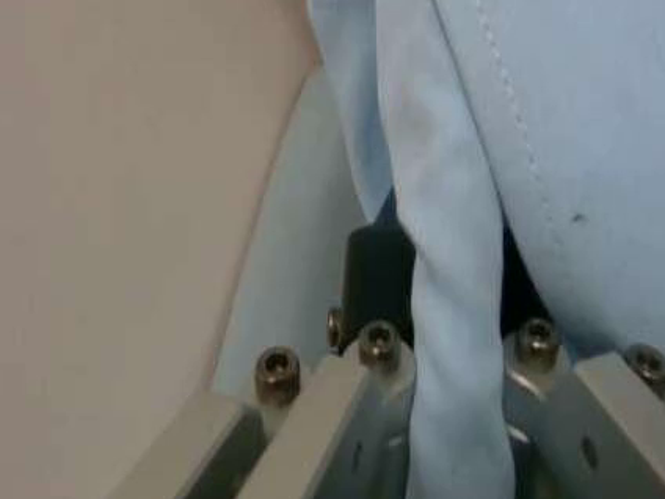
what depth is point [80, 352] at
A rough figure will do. Point [80, 352] sits about 45 cm away.
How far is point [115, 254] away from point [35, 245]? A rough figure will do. Around 7 cm, point to point.
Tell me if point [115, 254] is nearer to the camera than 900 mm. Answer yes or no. yes
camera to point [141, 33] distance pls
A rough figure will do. Close to 55 cm.
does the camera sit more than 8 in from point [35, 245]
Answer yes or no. yes
